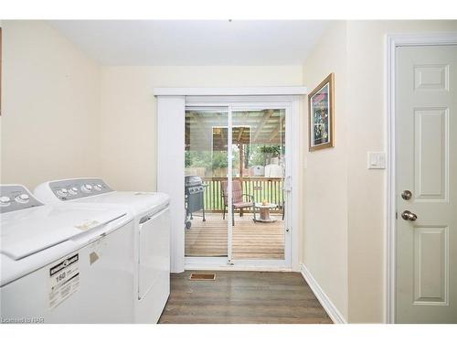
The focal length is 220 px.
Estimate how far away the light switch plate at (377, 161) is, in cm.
150.4
